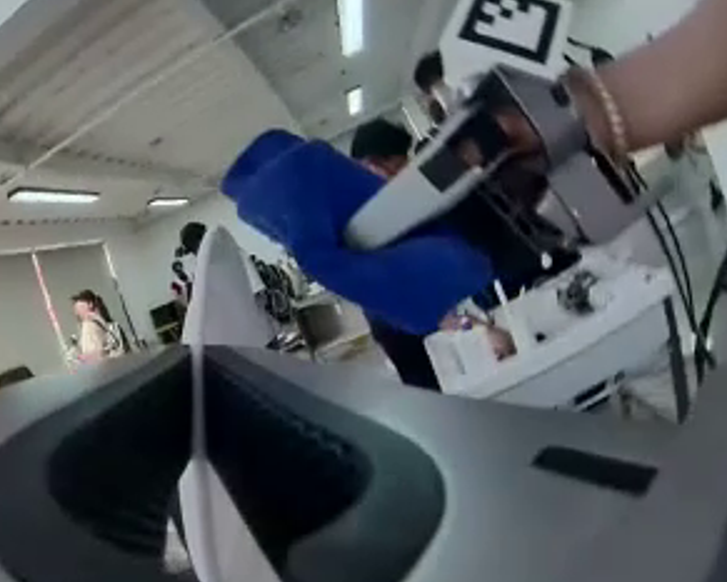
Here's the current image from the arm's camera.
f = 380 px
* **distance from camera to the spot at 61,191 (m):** 2.6
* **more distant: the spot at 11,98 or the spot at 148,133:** spot at 148,133
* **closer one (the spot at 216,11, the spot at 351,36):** spot at 216,11
